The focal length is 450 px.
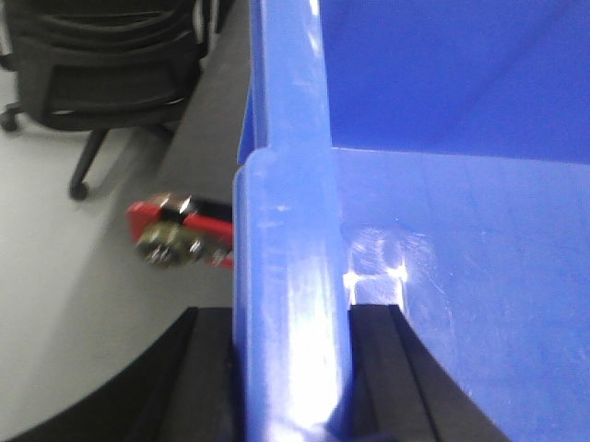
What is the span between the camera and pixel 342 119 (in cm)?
32.2

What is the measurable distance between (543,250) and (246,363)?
0.982ft

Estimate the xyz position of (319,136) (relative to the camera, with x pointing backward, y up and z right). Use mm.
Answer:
(-107, 15, 8)

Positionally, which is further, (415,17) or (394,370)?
(415,17)

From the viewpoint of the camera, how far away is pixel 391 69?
0.751 feet

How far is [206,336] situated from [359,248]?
0.246 metres

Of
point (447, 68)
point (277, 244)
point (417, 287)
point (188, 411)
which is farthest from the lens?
point (417, 287)

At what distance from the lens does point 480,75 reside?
0.745 ft

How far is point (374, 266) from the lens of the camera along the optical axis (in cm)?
30.5

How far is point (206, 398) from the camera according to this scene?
0.075 meters

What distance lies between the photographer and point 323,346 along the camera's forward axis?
83 mm

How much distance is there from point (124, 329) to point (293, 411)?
130.6cm

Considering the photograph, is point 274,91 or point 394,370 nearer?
point 394,370

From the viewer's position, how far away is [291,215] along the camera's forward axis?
0.096 metres

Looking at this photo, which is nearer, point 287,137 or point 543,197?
point 287,137

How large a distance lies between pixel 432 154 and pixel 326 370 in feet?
0.854

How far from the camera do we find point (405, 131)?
0.909ft

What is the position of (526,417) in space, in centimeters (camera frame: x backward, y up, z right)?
(-27.2, -12.9, 14.4)

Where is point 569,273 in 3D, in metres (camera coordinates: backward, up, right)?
(-0.330, -0.053, 0.204)

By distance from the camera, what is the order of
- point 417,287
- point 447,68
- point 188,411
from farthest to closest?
point 417,287 > point 447,68 > point 188,411

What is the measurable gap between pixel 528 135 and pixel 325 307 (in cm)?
26.9

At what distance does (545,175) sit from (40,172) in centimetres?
145.9

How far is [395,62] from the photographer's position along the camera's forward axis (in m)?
0.226
